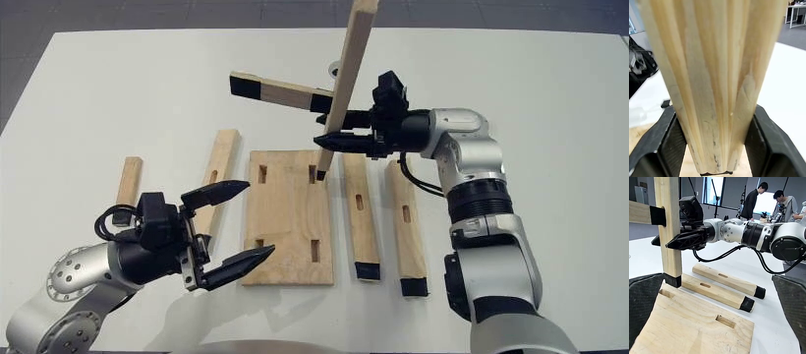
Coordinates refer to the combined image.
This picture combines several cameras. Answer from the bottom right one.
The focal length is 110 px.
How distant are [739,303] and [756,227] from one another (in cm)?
19.0

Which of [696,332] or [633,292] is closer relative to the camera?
[633,292]

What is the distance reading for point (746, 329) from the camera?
0.626 feet

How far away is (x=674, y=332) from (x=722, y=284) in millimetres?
194

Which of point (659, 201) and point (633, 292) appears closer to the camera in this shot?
point (633, 292)

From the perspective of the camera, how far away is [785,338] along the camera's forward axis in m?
0.212

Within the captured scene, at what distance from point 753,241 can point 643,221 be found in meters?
0.231

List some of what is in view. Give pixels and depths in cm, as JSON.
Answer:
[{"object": "leg", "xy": [668, 232], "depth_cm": 22.3}, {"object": "board", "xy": [691, 328], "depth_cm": 17.8}]

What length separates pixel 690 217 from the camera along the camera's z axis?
0.268 m

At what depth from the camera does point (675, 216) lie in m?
0.220

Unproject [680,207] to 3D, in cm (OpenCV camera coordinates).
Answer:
(-8.3, -13.0, 26.0)

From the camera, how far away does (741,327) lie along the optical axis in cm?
19.3

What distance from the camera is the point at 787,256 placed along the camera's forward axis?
0.246m

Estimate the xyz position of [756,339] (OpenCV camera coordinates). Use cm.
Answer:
(7.3, 13.9, 20.1)

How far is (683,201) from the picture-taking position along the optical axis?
0.831 feet

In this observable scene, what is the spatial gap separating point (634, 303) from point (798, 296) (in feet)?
0.304

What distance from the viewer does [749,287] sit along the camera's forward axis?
12.28 inches

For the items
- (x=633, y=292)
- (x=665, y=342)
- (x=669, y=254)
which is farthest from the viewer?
(x=669, y=254)
